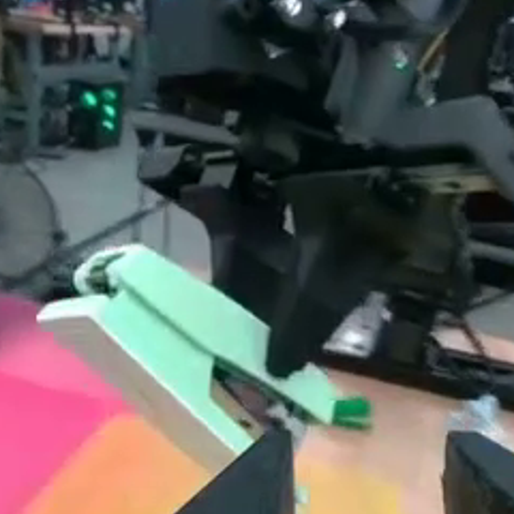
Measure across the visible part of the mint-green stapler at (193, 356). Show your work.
Physical span: about 5.1 cm
Endpoints: (144, 415), (238, 304)
Span in the image = sqrt((238 - 144)^2 + (415 - 304)^2) = 145 px
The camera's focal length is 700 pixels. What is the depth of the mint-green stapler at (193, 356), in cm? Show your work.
Depth = focal length * physical span / span in the image = 700 * 5.1 / 145 = 24.6 cm
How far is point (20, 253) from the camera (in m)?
2.542
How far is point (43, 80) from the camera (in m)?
4.221
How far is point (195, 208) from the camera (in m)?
0.305
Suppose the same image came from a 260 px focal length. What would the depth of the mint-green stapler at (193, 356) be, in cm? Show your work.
Depth = focal length * physical span / span in the image = 260 * 5.1 / 145 = 9.1 cm
